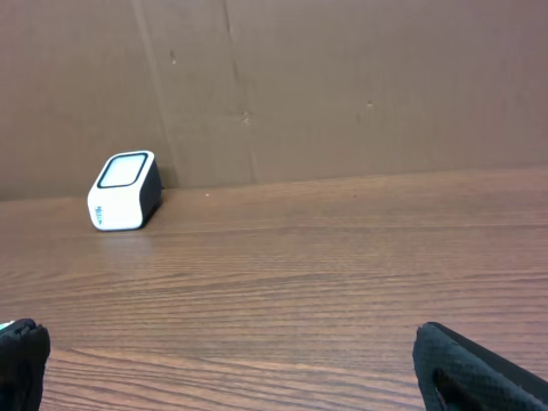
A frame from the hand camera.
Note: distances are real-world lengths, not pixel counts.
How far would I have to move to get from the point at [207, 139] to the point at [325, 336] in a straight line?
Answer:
41.3 centimeters
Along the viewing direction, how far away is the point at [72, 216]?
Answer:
63.4 centimeters
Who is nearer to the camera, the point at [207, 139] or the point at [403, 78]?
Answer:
the point at [403, 78]
